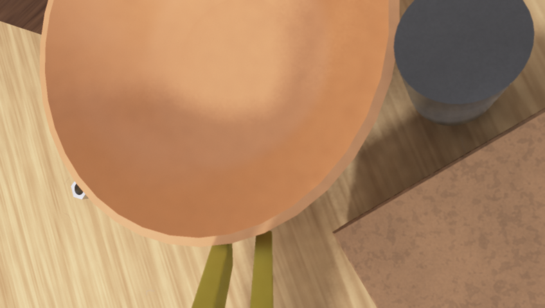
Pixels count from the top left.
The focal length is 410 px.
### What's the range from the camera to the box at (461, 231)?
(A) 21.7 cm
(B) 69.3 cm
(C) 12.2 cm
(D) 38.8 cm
(C) 12.2 cm

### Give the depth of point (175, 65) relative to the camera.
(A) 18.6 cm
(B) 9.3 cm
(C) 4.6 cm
(A) 18.6 cm

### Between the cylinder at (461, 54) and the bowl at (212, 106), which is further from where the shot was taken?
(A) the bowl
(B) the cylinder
(A) the bowl

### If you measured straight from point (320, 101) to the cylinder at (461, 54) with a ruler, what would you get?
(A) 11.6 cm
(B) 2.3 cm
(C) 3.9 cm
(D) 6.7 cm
(D) 6.7 cm

